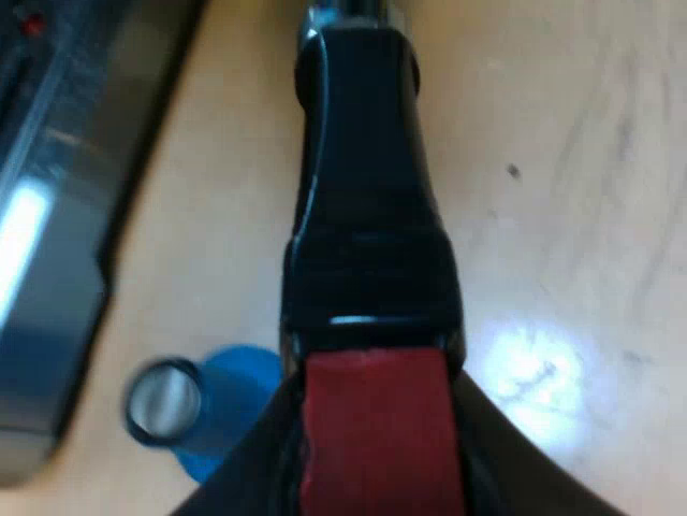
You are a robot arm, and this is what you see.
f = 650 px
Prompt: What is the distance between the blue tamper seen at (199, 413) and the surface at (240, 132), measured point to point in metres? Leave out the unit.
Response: 0.143

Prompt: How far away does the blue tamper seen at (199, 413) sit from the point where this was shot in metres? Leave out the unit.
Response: 0.174

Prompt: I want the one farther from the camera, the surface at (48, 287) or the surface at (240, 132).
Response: surface at (240, 132)

